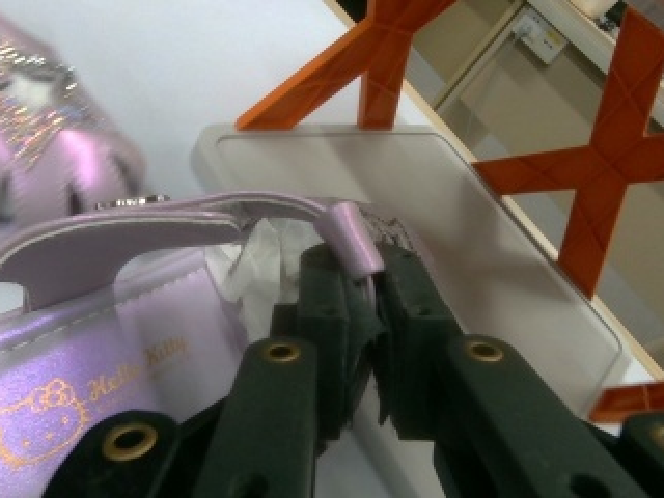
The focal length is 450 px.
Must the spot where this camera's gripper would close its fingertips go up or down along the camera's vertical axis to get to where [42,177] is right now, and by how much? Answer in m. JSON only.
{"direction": "up", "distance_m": 0.029}

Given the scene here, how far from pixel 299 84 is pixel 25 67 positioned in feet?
0.44

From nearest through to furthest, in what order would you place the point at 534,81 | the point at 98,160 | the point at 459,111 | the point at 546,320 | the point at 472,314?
the point at 98,160
the point at 472,314
the point at 546,320
the point at 534,81
the point at 459,111

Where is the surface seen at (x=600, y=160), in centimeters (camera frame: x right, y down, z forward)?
(19.4, -6.4, 33.3)

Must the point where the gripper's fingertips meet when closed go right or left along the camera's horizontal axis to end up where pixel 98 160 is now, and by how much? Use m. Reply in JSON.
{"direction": "left", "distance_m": 0.083}

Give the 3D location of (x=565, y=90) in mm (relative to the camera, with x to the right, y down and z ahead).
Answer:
(733, -500, 1444)

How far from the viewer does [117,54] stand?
0.834 ft

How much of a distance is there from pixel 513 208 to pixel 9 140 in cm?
36.1

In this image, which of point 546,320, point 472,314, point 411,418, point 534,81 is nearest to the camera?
point 411,418

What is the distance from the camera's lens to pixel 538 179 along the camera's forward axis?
0.36 metres

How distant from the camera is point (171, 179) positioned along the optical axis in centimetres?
21.8

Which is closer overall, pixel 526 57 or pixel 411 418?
pixel 411 418

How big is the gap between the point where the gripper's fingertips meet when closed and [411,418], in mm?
42

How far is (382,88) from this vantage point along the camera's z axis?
0.974 feet

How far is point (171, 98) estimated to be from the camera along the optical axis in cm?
25.6

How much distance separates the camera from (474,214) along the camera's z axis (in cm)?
34.6

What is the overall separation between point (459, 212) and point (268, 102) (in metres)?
0.17

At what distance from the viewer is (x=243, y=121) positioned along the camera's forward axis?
247 mm

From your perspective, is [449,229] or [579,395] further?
[449,229]

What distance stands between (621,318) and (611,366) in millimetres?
1365

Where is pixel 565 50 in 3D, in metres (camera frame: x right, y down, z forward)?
(0.722, -0.615, 1.422)

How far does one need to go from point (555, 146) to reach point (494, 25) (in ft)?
1.51

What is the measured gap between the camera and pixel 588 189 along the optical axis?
342 millimetres

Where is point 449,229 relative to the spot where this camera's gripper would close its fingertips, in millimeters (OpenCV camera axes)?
(76, -20, 201)

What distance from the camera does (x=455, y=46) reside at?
1671 millimetres

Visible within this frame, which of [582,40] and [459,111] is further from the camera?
[459,111]

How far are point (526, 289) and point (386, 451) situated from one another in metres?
0.19
